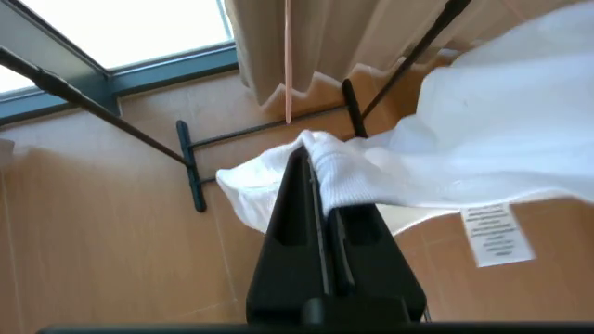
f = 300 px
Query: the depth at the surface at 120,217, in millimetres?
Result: Roughly 1215 mm from the viewpoint.
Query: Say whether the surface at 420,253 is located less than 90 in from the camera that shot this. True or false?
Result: True
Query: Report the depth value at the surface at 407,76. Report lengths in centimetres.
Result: It's roughly 140.3 cm from the lens.
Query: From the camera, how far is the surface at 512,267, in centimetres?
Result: It's 127.4 cm away.
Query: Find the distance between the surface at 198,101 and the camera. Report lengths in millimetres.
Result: It's about 1300 mm away.
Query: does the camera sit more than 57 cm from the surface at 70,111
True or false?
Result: True
